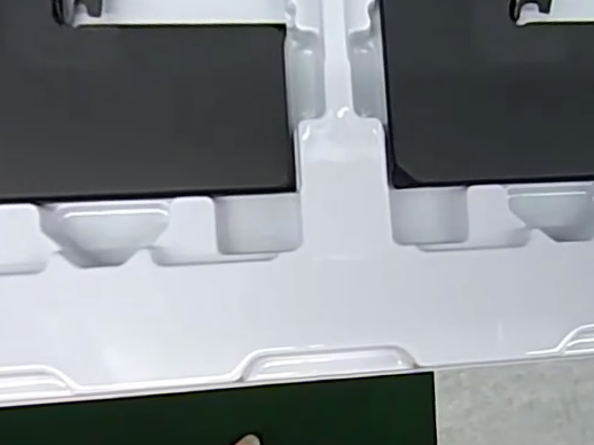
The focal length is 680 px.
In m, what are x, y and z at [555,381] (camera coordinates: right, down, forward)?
(0.076, 0.047, 0.187)

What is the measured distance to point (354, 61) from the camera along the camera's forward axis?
160 millimetres

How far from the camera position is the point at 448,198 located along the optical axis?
15.6 centimetres

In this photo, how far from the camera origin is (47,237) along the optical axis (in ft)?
0.496

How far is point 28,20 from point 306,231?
7.3cm

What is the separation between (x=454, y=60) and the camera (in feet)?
0.512

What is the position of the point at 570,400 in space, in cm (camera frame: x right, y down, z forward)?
(8.1, 5.3, 18.6)

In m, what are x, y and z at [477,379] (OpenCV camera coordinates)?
(0.053, 0.045, 0.187)

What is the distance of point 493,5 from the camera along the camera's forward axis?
0.515 feet

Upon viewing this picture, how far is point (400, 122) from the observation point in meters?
0.154

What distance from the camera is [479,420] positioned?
0.186 m

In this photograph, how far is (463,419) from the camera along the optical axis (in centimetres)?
18.6

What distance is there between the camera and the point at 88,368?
0.142 m
